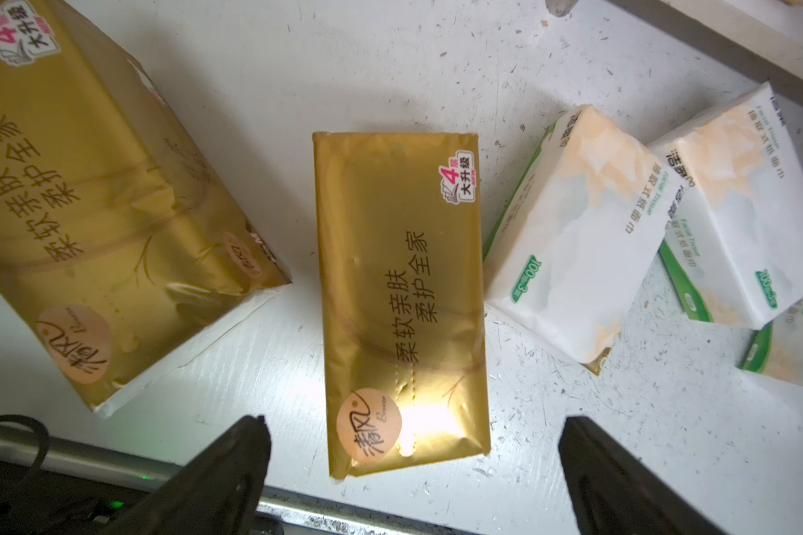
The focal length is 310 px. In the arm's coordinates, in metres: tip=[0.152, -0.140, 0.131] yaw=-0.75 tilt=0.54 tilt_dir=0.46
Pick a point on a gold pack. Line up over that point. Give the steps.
Gold pack: pixel (400, 292)
Going straight down, the gripper lands at: (394, 376)
Error right in the picture ≈ 0.003 m
Error up in the picture ≈ 0.036 m
Picture right, in the arm's axes = (cos(yaw), sin(yaw)) = (cos(-0.75), sin(-0.75)) = (0.732, -0.682)
Picture up, in the arm's axes = (-sin(yaw), cos(yaw)) = (0.682, 0.732)
Move = error right × picture right + error up × picture up = 0.003 × (0.732, -0.682) + 0.036 × (0.682, 0.732) = (0.027, 0.024) m
New position = tip + move = (0.152, -0.140) + (0.027, 0.024) = (0.179, -0.116) m
Distance to move = √(0.027² + 0.024²) = 0.036 m
Lined up before the move (within 0.02 m)? 0.036 ≥ 0.02, so no
